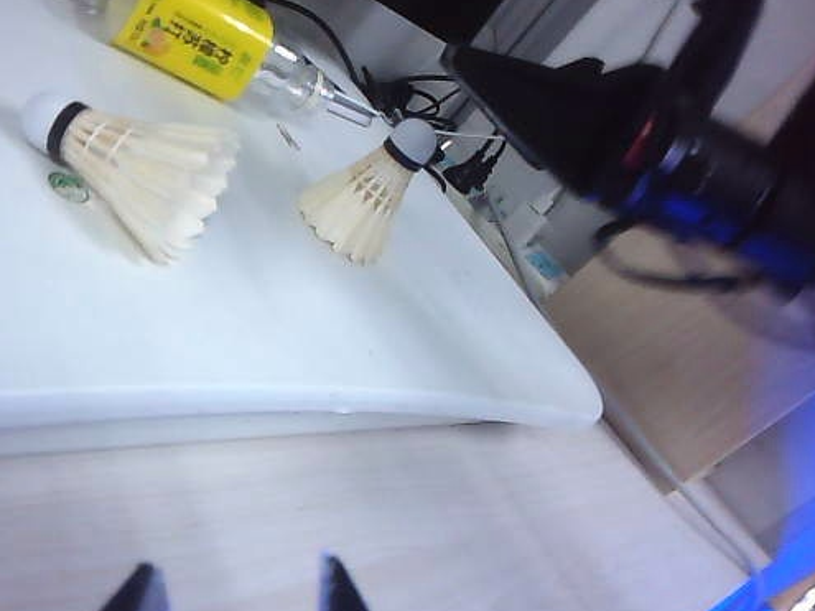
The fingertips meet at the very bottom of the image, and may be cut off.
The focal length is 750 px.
Is the yellow label at a distance of less than 18 centimetres from the tips of the gripper fingers? Reply YES or NO.
Answer: NO
